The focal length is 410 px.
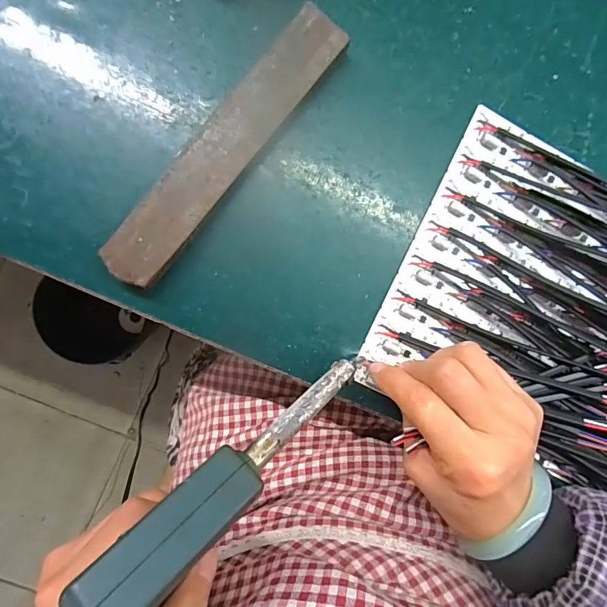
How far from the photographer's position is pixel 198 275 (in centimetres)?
26.2

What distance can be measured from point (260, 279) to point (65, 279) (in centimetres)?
12.0

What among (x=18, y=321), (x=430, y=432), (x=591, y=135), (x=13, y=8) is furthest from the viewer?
(x=18, y=321)

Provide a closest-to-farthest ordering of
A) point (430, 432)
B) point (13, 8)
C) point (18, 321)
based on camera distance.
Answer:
point (430, 432) → point (13, 8) → point (18, 321)

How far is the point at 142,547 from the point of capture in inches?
6.13

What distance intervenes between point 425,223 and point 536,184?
0.085m

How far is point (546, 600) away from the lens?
0.222m

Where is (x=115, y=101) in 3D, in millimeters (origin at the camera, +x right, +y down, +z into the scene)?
(-115, -123, 254)

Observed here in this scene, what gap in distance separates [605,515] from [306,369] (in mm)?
194

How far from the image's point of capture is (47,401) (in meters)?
0.958

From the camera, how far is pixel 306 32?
25.3 centimetres

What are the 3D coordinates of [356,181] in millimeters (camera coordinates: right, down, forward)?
(35, -81, 272)

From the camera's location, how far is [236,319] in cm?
26.4

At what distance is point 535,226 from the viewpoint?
11.15 inches

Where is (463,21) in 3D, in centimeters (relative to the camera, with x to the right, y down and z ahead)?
(10.9, -19.1, 28.1)

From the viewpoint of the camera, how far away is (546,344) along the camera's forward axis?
0.890 ft

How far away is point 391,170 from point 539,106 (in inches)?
4.63

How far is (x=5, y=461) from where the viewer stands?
3.171 feet

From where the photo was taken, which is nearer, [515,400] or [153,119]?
[515,400]

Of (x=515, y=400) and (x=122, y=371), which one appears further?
(x=122, y=371)

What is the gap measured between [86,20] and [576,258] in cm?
35.2

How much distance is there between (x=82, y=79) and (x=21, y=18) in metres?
0.050

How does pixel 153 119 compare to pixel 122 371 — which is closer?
pixel 153 119
